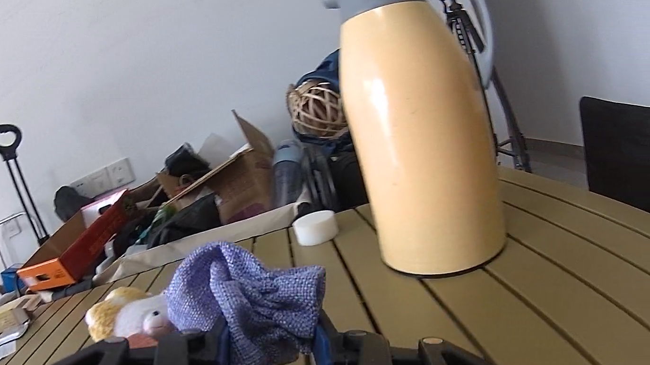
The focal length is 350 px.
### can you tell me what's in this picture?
a gripper's view of a purple cloth, a plush toy, a small white round thing and a tall pale yellow jug on a table, with boxes and other clutter by the wall behind.

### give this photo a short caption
purple cloth and yellow jug on a table

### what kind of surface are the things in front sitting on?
they're on a tan-olive table with a slatted top.

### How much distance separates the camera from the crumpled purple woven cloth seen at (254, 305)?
about 12.9 centimetres

